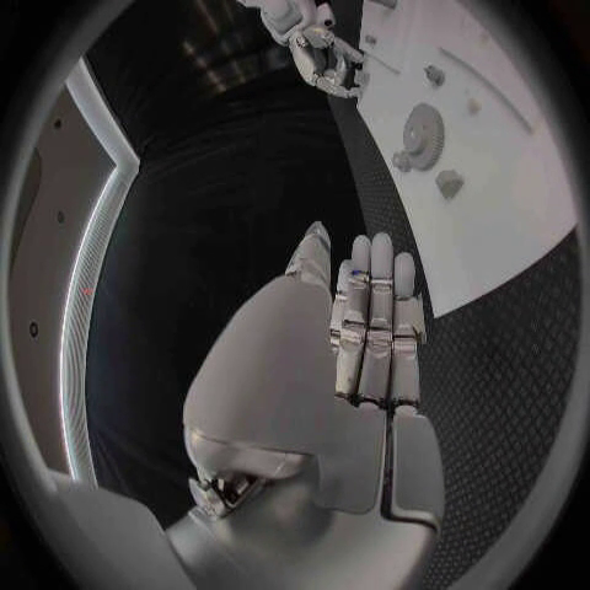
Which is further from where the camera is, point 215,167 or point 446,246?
point 215,167

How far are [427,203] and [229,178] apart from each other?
102.1 centimetres

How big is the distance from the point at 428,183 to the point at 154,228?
1238mm

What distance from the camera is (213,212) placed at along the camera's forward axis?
787 millimetres

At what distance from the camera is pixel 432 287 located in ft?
0.48

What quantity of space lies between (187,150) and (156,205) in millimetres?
536

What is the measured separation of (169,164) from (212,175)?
2.109 ft

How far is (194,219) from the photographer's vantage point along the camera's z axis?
0.78 metres

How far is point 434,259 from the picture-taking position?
140 millimetres

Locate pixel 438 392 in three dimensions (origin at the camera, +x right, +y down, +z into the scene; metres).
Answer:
(0.155, 0.086, 0.135)

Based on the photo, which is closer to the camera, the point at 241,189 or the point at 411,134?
the point at 411,134

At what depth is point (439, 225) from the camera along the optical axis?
127 mm

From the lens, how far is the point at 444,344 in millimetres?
131

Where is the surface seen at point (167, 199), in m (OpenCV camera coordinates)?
(-0.879, -0.518, 0.864)

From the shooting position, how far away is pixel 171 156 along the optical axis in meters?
1.06

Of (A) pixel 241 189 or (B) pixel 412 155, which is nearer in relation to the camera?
(B) pixel 412 155

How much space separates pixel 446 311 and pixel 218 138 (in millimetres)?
1581

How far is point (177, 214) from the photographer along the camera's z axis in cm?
81.0

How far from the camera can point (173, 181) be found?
0.93 m

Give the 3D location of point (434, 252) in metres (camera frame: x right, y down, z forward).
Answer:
(0.143, -0.036, 0.139)

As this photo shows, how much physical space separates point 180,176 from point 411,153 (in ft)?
4.60
